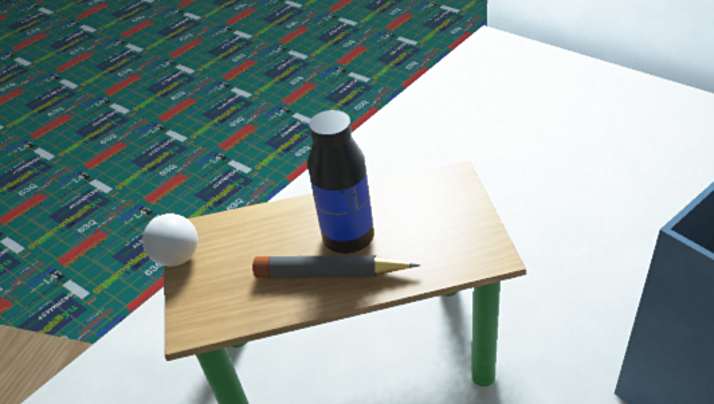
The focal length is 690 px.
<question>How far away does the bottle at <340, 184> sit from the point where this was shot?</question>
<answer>about 53.1 centimetres</answer>
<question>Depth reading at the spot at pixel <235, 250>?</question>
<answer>about 59.9 centimetres</answer>
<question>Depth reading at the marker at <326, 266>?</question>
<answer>about 55.3 centimetres</answer>
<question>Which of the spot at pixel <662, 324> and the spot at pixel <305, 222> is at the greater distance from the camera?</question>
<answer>the spot at pixel <305, 222></answer>
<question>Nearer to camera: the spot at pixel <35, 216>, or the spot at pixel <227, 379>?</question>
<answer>the spot at pixel <227, 379></answer>
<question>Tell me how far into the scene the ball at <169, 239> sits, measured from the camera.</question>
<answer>about 56.4 centimetres</answer>
